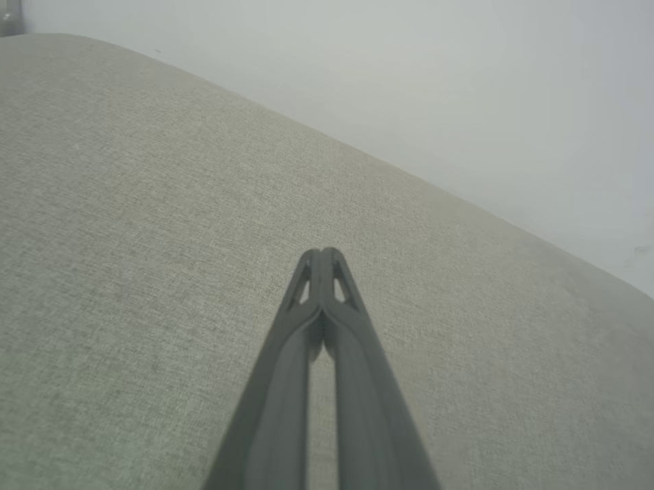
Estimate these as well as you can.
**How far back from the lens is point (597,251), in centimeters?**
74.9 cm

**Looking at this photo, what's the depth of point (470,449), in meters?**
0.206 m

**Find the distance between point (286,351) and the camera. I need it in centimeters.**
7.1 cm

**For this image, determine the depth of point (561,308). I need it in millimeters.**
357 mm

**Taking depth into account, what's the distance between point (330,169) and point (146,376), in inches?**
10.7 in

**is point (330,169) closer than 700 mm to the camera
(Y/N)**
Y

